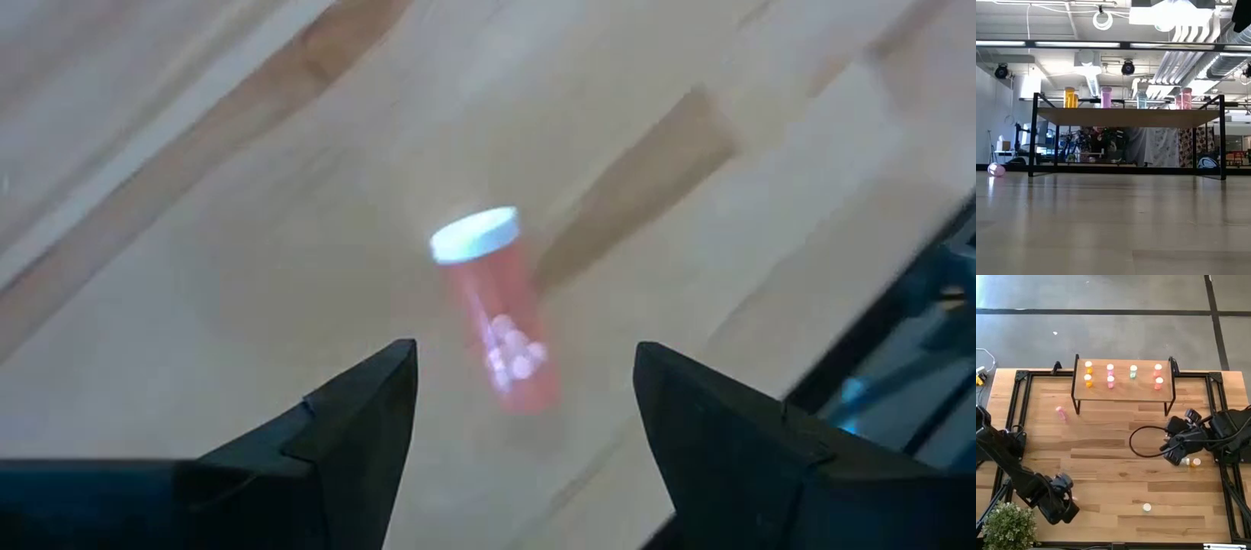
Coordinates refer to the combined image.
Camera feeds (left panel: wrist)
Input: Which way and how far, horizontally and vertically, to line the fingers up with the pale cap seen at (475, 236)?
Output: 1.6 cm left and 1.2 cm up
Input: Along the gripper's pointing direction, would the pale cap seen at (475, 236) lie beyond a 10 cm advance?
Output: no
